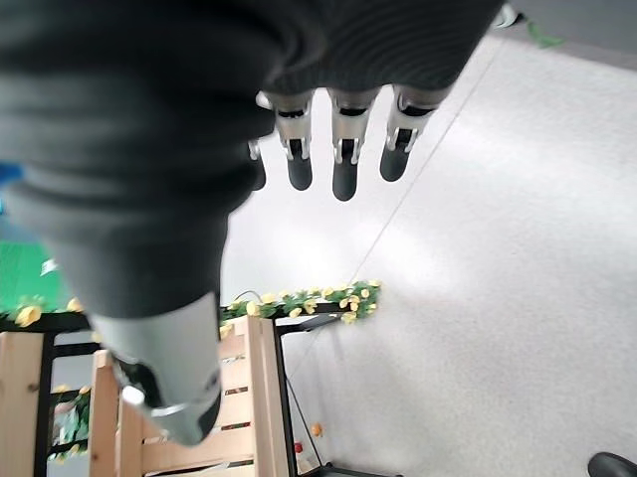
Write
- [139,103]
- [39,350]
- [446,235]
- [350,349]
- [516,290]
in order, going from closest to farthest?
1. [139,103]
2. [39,350]
3. [516,290]
4. [446,235]
5. [350,349]

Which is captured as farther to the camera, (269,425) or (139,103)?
(269,425)

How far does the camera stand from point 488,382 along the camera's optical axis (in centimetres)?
64.0

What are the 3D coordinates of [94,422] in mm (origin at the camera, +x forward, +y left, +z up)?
(596, 397, -321)

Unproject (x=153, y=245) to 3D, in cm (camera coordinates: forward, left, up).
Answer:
(5.9, 2.8, 0.1)

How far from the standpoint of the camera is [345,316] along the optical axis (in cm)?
87.9

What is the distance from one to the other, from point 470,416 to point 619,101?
2.135 feet

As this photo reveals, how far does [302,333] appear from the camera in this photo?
1.102 meters

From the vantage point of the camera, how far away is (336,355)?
0.961 m

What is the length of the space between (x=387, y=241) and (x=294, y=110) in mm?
791

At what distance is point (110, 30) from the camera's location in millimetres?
42

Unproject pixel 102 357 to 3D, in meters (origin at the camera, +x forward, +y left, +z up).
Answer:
(0.630, 0.402, -0.207)

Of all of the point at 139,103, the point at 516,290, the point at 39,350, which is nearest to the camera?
the point at 139,103

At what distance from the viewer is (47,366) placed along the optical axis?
1.706 ft

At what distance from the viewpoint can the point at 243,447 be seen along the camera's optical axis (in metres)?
0.592

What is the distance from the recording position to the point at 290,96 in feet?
0.331

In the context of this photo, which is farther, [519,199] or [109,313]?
[519,199]

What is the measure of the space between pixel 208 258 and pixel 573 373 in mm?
713

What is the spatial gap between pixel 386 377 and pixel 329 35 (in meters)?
0.863

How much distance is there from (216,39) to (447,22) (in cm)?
5.2

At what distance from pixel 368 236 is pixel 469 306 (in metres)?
0.342

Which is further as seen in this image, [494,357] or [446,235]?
[446,235]

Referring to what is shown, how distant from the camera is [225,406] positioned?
639 mm
